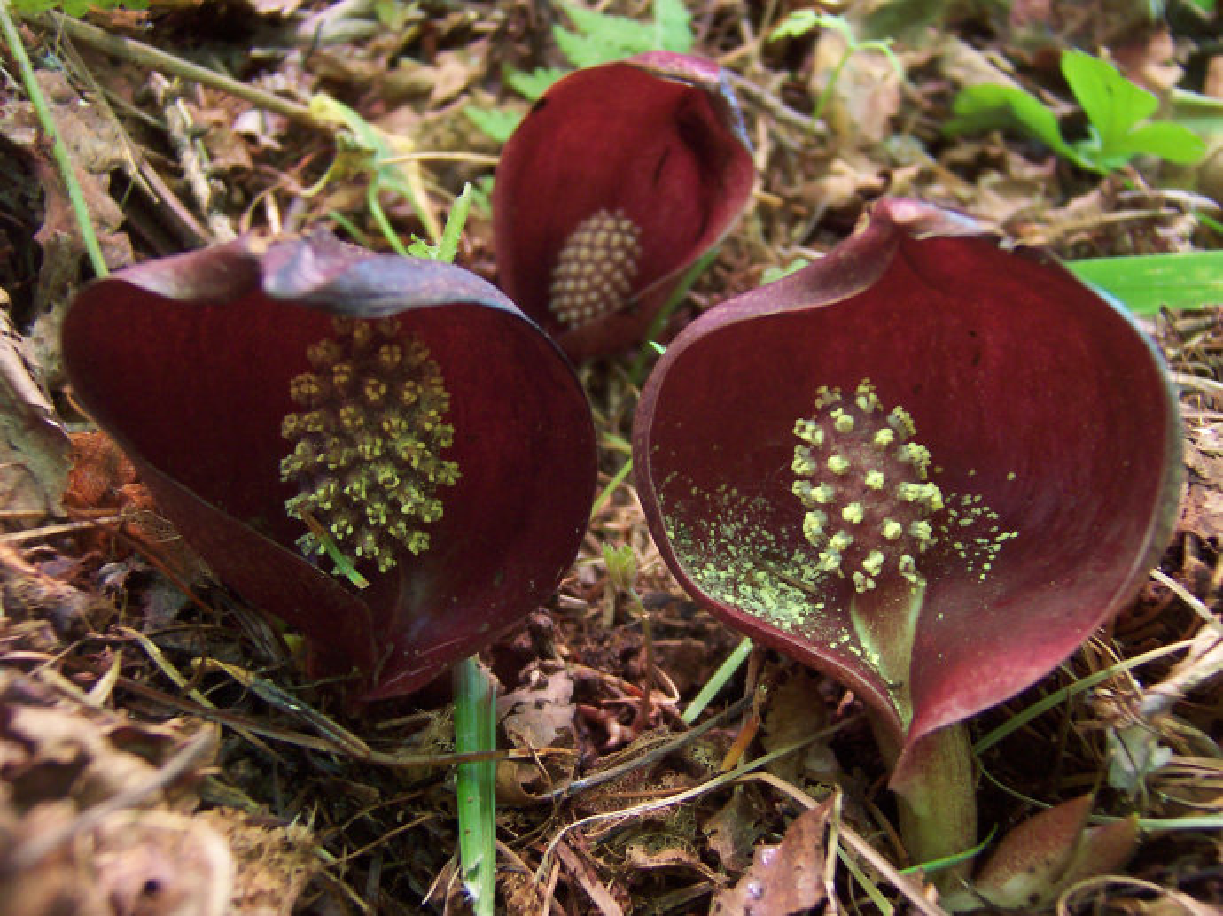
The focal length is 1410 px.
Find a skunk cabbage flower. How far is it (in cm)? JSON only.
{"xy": [915, 472], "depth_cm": 14.1}
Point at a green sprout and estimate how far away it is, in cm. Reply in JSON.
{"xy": [1101, 112], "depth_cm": 20.3}
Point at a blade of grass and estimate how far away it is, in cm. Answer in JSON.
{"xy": [475, 784], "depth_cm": 13.8}
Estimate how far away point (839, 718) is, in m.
0.151
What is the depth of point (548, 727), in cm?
14.8
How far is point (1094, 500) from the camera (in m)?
0.134
